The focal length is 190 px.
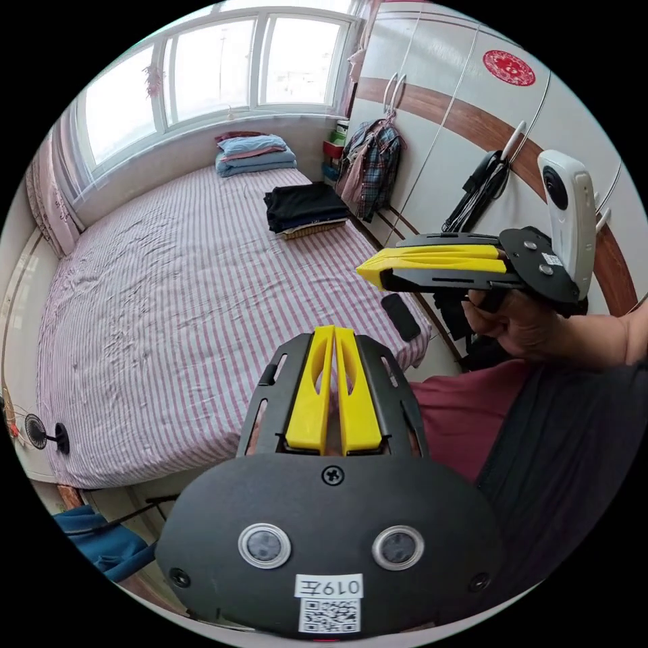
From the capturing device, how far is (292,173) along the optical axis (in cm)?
118.8

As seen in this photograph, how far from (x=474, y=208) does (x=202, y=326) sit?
1.552m

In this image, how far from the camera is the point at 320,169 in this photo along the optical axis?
1.894 metres

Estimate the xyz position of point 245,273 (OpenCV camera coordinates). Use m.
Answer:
(-0.359, -0.242, 0.784)

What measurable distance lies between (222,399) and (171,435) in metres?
0.259

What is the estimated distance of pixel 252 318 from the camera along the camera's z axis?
70.6 cm

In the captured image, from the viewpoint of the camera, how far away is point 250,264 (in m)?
0.808

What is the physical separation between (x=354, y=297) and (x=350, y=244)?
1.028 feet

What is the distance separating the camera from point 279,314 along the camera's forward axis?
28.42 inches

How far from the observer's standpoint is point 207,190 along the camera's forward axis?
102.0cm

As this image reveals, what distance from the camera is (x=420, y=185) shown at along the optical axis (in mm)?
1068

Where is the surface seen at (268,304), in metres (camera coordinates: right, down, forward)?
(-0.227, -0.090, 0.735)

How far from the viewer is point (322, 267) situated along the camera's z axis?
83.2 centimetres

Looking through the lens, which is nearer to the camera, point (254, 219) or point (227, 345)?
point (227, 345)

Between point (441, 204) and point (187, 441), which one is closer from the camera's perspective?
point (187, 441)

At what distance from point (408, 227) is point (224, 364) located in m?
1.620

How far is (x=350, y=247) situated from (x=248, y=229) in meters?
0.555

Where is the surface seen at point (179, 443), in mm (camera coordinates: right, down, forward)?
(-517, 410, 471)

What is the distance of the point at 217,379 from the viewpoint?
596mm

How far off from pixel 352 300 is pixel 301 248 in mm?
367

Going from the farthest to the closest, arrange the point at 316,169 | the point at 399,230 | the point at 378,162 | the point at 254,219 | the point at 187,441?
the point at 316,169 → the point at 399,230 → the point at 378,162 → the point at 254,219 → the point at 187,441

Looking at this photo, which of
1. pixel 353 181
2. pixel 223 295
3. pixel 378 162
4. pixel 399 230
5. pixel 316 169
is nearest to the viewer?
pixel 223 295
